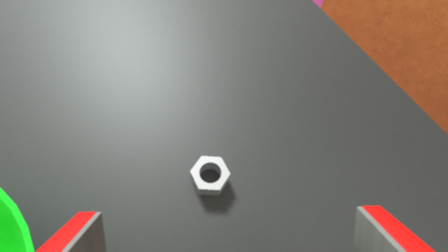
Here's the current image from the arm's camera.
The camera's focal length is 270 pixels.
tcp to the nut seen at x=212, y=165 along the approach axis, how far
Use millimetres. The nut seen at x=212, y=165 is 98 mm ahead.
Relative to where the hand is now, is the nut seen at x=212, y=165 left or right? left
